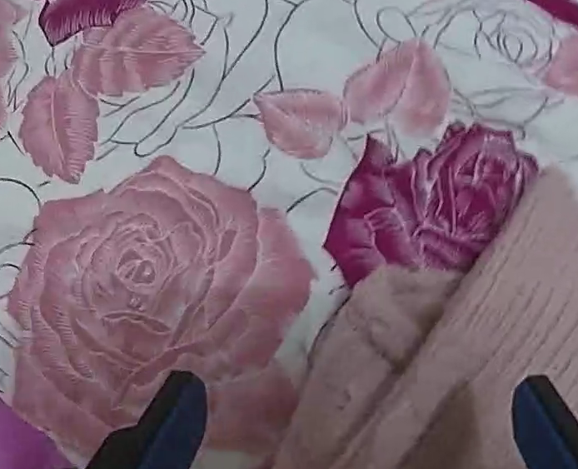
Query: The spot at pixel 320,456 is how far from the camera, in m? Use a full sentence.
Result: In camera coordinates, the spot at pixel 320,456 has a depth of 0.139 metres.
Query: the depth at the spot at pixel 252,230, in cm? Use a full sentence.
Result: The range from the camera to the spot at pixel 252,230 is 16.4 centimetres.
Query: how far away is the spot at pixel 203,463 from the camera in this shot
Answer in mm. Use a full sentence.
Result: The z-distance from the camera to the spot at pixel 203,463 is 150 millimetres.
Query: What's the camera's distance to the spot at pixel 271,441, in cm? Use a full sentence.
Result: The spot at pixel 271,441 has a depth from the camera of 14.9 centimetres.
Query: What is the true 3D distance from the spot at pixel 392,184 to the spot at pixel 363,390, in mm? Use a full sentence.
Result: distance from the spot at pixel 392,184 to the spot at pixel 363,390 is roughly 66 millimetres
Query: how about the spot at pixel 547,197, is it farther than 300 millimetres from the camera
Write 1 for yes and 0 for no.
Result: 0
